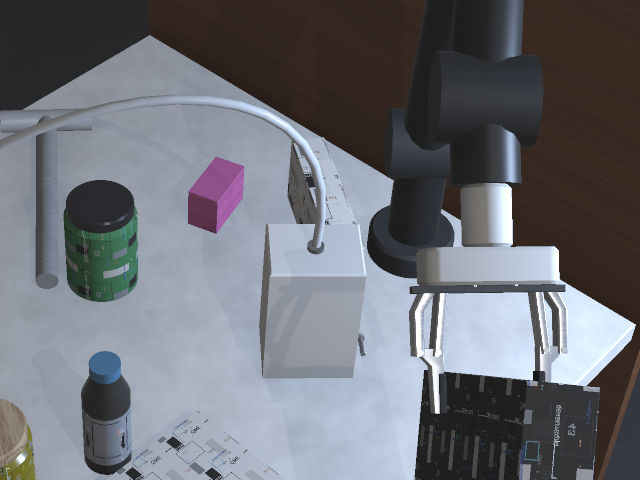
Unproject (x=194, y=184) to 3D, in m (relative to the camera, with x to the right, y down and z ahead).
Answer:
(-0.144, -0.064, 1.750)

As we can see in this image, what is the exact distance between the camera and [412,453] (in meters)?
1.55

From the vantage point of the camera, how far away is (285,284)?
1512 mm

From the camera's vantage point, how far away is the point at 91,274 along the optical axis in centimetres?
163.7

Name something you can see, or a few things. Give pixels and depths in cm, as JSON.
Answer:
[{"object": "block", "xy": [215, 195], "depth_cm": 173.9}, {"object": "bottle", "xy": [106, 415], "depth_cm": 144.2}]

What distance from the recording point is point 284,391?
5.248ft

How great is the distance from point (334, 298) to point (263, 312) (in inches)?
3.83

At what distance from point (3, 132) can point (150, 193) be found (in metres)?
0.21

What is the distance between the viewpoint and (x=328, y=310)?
1.54 metres

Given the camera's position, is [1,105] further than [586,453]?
Yes

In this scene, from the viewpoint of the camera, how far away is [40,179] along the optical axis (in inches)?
69.94

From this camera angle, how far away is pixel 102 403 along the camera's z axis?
1434 millimetres

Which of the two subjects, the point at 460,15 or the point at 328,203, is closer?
the point at 460,15

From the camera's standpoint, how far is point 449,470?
1.25m

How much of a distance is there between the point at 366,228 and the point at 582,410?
72.4 cm

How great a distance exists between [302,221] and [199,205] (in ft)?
0.39

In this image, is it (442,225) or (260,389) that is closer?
(260,389)

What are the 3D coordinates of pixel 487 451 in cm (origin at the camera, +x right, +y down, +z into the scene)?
(12.7, 16.1, 115.6)
